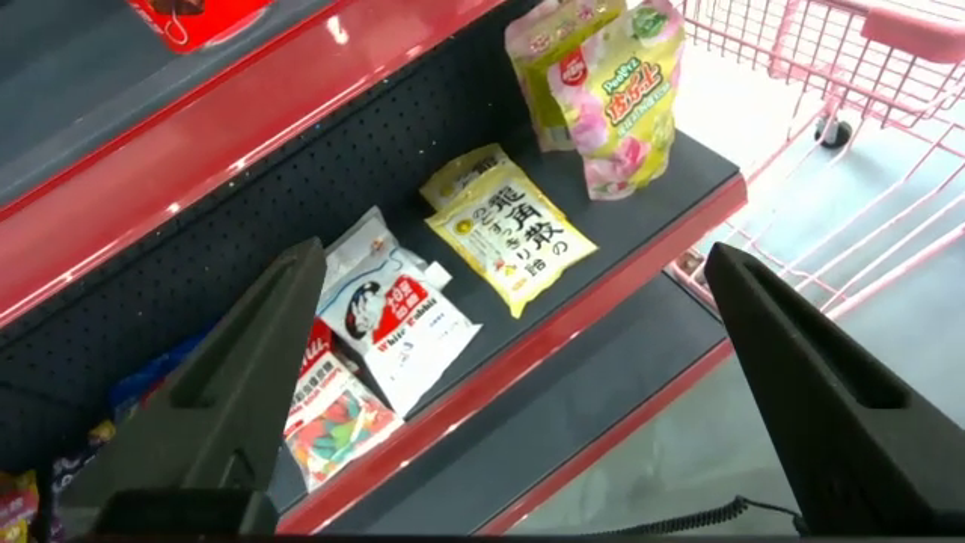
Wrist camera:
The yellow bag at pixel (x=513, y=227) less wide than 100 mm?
no

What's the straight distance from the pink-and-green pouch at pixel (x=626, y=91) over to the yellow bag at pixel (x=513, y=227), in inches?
roughly 8 in

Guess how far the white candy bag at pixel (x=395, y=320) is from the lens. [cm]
roughly 59 cm

